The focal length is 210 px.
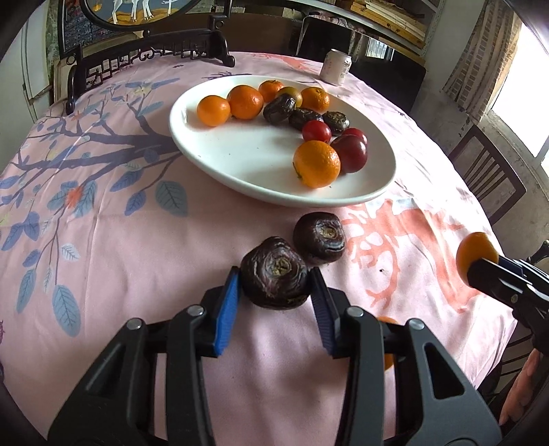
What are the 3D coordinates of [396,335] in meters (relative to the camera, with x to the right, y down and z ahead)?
(0.050, 0.048, 0.066)

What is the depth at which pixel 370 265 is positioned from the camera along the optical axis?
157mm

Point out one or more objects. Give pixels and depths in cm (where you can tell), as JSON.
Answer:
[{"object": "partly hidden orange fruit", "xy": [388, 321]}, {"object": "large white oval ceramic plate", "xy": [240, 165], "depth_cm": 18.2}]

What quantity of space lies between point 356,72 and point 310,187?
2498mm

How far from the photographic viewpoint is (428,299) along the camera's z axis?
0.145 meters

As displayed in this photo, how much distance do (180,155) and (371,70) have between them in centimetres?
237.5

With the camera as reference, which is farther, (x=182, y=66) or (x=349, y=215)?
(x=182, y=66)

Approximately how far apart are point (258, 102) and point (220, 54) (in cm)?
34.4

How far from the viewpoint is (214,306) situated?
0.270 ft

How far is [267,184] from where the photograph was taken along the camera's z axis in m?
0.175

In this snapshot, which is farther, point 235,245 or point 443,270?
point 443,270

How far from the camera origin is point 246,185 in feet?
0.431

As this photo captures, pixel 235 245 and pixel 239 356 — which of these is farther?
pixel 235 245

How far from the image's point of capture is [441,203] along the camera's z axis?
0.775 ft

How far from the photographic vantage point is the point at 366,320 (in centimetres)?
6.9

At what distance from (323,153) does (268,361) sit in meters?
0.150

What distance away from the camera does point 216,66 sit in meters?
0.370

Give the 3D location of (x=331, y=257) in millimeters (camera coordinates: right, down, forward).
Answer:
(38, 26, 137)
